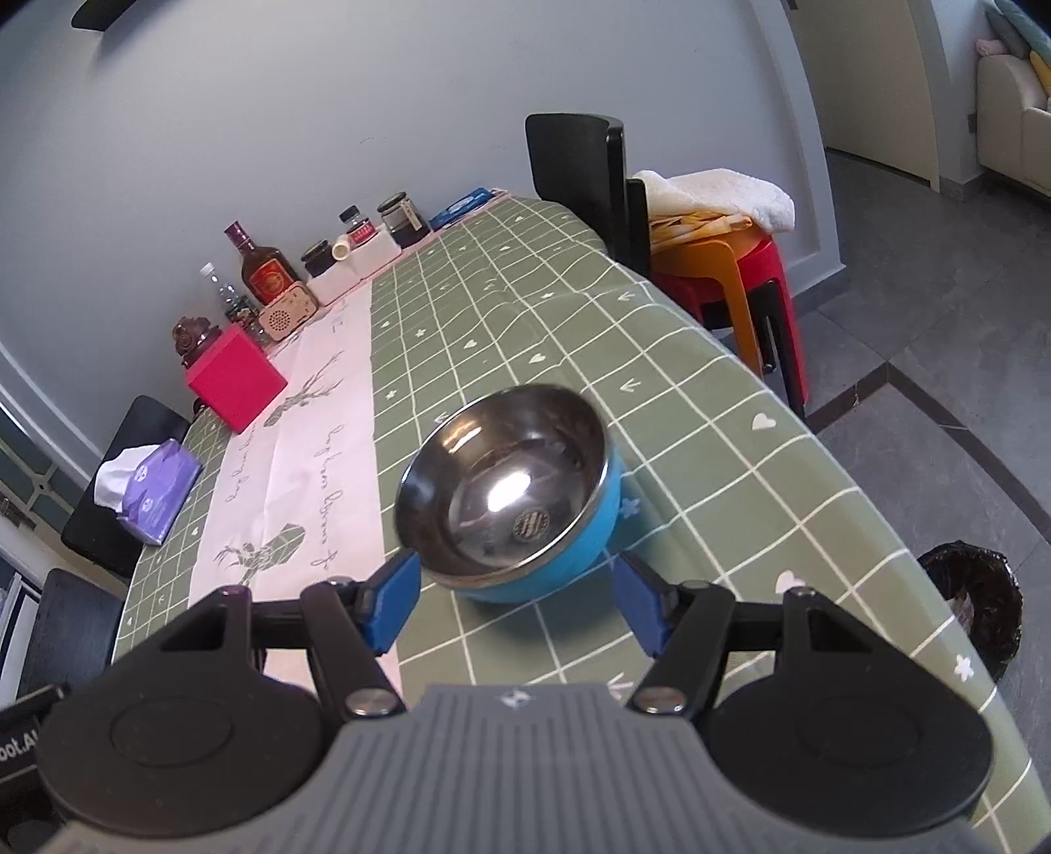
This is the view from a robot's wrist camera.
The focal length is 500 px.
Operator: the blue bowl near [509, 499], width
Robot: 11.6 centimeters wide.
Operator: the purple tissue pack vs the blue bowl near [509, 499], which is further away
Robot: The purple tissue pack lies farther out.
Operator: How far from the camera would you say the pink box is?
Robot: Estimated at 63.4 centimeters.
